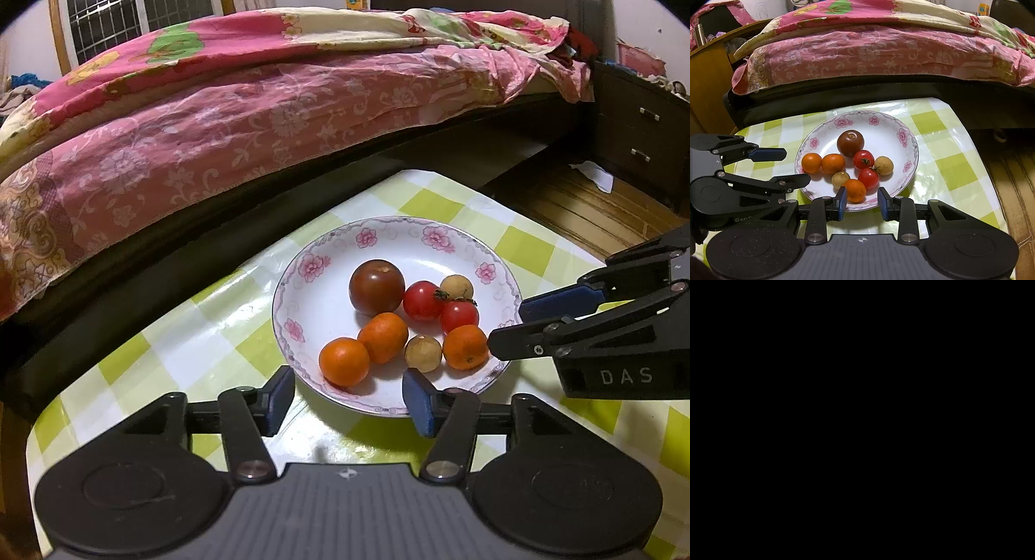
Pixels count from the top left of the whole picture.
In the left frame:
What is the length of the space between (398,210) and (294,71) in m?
0.192

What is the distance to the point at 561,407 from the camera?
0.183 metres

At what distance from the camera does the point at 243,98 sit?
0.247 meters

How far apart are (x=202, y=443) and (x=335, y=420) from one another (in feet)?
0.312

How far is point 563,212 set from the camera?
78.4 cm

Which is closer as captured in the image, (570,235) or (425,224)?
(425,224)

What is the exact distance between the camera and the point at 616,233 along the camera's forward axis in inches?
27.86

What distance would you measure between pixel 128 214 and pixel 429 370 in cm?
26.7

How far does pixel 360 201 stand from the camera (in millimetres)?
347

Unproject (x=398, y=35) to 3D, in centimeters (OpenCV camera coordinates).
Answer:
(7.6, -38.7, 34.9)

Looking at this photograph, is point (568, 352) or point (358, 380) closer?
point (568, 352)

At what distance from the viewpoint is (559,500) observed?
42 millimetres

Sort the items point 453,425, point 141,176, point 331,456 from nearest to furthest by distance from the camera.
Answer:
1. point 453,425
2. point 331,456
3. point 141,176

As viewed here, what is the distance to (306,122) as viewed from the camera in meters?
0.288

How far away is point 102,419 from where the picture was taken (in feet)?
0.637

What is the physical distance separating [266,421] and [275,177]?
26.7 centimetres

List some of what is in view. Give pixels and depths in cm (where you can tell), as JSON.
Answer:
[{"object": "pink floral quilt", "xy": [259, 112], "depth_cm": 25.4}, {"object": "dark drawer cabinet", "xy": [642, 129]}, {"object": "dark tomato", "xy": [376, 281], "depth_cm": 22.3}, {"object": "white floral plate", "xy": [327, 253], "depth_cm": 27.4}]

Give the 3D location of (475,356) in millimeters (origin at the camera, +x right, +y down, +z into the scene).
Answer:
(81, 36, 189)
